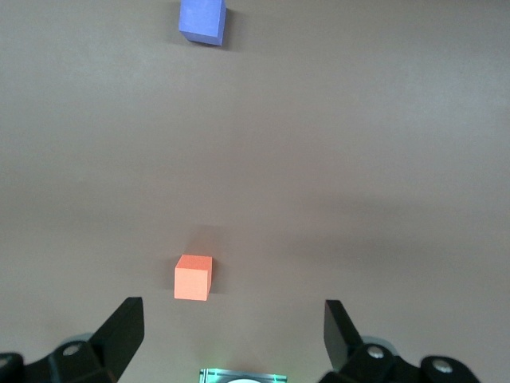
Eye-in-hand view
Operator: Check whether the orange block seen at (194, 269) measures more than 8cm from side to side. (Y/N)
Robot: N.
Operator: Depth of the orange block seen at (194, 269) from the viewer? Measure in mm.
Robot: Approx. 565mm.
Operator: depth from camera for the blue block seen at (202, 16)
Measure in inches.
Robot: Approx. 17.9in.
